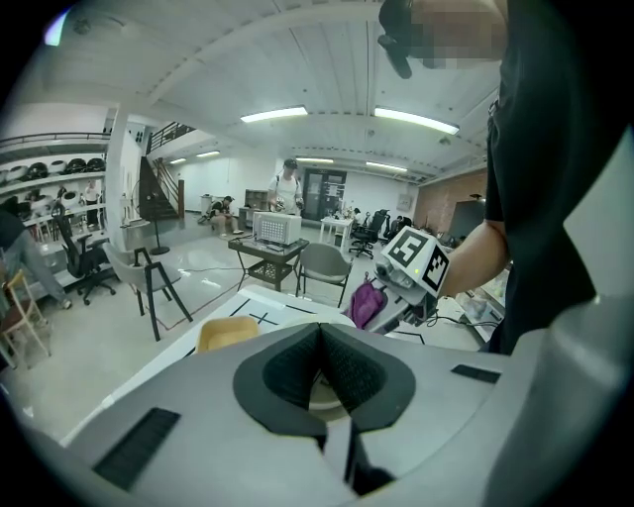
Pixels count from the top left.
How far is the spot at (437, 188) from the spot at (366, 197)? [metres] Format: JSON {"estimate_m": 2.57}
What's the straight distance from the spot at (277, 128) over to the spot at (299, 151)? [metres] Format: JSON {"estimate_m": 1.53}
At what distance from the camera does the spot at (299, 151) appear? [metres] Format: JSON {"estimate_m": 4.60}
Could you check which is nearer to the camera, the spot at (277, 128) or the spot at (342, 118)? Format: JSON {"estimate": "spot at (342, 118)"}
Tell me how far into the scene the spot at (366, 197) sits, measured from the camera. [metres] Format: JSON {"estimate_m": 5.43}
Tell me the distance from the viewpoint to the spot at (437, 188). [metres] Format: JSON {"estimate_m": 4.01}
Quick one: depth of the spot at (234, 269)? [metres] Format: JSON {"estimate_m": 2.20}
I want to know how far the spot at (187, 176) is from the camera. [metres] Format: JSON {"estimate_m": 4.46}
